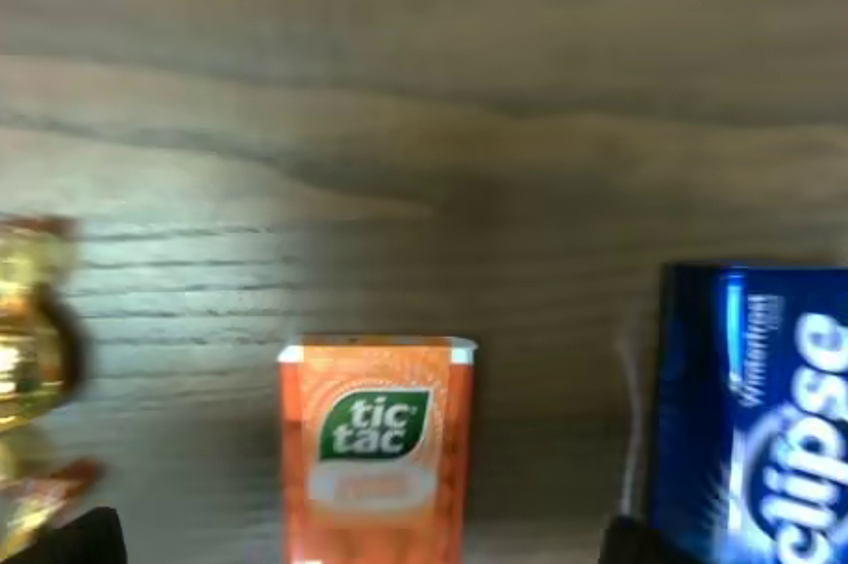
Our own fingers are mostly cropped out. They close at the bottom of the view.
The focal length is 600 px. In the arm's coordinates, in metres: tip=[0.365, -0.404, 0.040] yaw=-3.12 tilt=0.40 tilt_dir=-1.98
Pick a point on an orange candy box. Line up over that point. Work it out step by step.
Orange candy box: at (373, 481)
Where the gripper would land: (336, 485)
Offset right in the image ≈ 0.008 m
Offset up in the image ≈ 0.001 m
Image right, in the arm's axes = (cos(yaw), sin(yaw)) = (cos(-3.12), sin(-3.12)) = (-1.000, -0.022)
Image up, in the arm's axes = (-sin(yaw), cos(yaw)) = (0.022, -1.000)
Move = offset right × image right + offset up × image up = 0.008 × (-1.000, -0.022) + 0.001 × (0.022, -1.000) = (-0.008, -0.001) m
New position = tip + move = (0.365, -0.404) + (-0.008, -0.001) = (0.357, -0.405) m
Distance to move = √((-0.008)² + (-0.001)²) = 0.008 m
Lined up to begin with (within 0.02 m)? 0.008 < 0.02, so yes
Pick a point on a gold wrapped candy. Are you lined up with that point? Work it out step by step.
Gold wrapped candy: at (2, 374)
Where the gripper would land: (336, 485)
Offset right in the image ≈ -0.068 m
Offset up in the image ≈ 0.023 m
Image right, in the arm's axes = (cos(yaw), sin(yaw)) = (cos(-3.12), sin(-3.12)) = (-1.000, -0.022)
Image up, in the arm's axes = (-sin(yaw), cos(yaw)) = (0.022, -1.000)
Move = offset right × image right + offset up × image up = -0.068 × (-1.000, -0.022) + 0.023 × (0.022, -1.000) = (0.069, -0.022) m
New position = tip + move = (0.365, -0.404) + (0.069, -0.022) = (0.434, -0.426) m
Distance to move = √(0.069² + (-0.022)²) = 0.072 m
Lined up (within 0.02 m)? 0.072 ≥ 0.02, so no
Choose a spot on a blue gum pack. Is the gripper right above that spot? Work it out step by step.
Blue gum pack: at (780, 461)
Where the gripper would land: (336, 485)
Offset right in the image ≈ 0.086 m
Offset up in the image ≈ 0.008 m
Image right, in the arm's axes = (cos(yaw), sin(yaw)) = (cos(-3.12), sin(-3.12)) = (-1.000, -0.022)
Image up, in the arm's axes = (-sin(yaw), cos(yaw)) = (0.022, -1.000)
Move = offset right × image right + offset up × image up = 0.086 × (-1.000, -0.022) + 0.008 × (0.022, -1.000) = (-0.086, -0.010) m
New position = tip + move = (0.365, -0.404) + (-0.086, -0.010) = (0.279, -0.414) m
Distance to move = √((-0.086)² + (-0.010)²) = 0.087 m
Lined up (within 0.02 m)? 0.087 ≥ 0.02, so no
